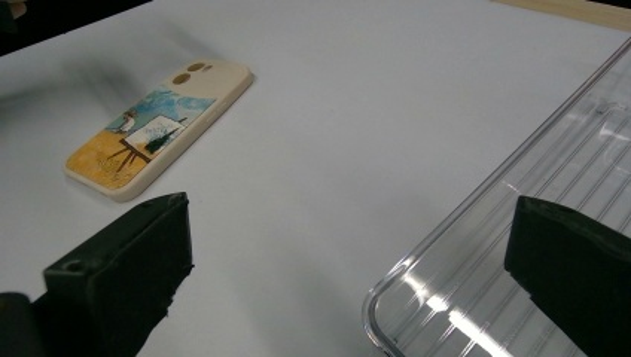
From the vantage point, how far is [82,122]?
311 mm

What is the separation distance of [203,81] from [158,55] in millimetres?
108

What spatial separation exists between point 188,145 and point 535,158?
0.256 metres

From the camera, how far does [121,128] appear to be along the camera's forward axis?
279 mm

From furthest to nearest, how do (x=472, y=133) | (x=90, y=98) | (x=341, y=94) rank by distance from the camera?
(x=90, y=98)
(x=341, y=94)
(x=472, y=133)

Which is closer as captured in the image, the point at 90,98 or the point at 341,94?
the point at 341,94

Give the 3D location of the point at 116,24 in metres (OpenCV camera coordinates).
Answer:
(-0.274, -0.215, 0.444)

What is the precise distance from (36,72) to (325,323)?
1.511ft

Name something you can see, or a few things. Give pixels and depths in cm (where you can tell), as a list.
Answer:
- clear case (482, 296)
- cream case (159, 127): 27.5 cm

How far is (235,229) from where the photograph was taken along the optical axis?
0.690ft

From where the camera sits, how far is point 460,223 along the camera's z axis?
19.0 cm

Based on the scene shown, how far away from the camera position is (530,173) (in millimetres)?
204

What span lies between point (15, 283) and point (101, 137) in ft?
0.405

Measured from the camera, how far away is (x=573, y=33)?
0.285 meters

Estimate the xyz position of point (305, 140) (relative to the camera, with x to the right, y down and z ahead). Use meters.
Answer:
(-0.007, -0.030, 0.251)

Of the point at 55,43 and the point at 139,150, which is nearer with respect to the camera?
the point at 139,150

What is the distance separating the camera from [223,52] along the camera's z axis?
0.351 m

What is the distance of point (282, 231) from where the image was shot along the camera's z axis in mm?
204
